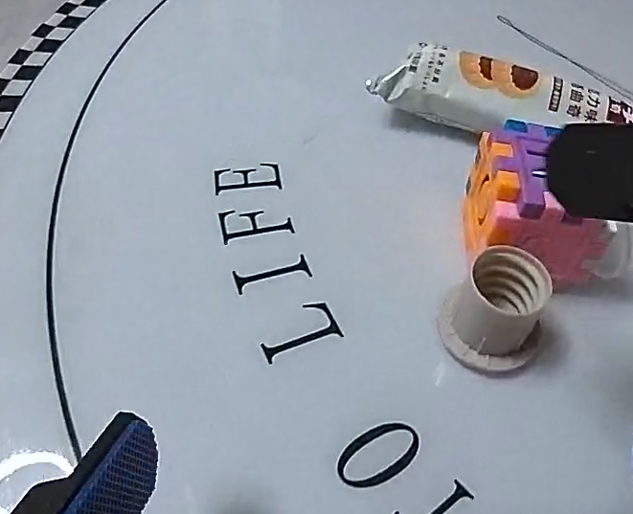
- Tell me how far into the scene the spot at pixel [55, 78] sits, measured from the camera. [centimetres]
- 25.2 centimetres
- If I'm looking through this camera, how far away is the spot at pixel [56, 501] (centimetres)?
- 8.3 centimetres
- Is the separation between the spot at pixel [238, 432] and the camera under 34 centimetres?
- yes
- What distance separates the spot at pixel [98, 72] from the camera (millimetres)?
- 257 millimetres
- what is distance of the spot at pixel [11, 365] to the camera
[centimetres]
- 16.1 centimetres
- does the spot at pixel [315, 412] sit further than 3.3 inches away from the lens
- yes
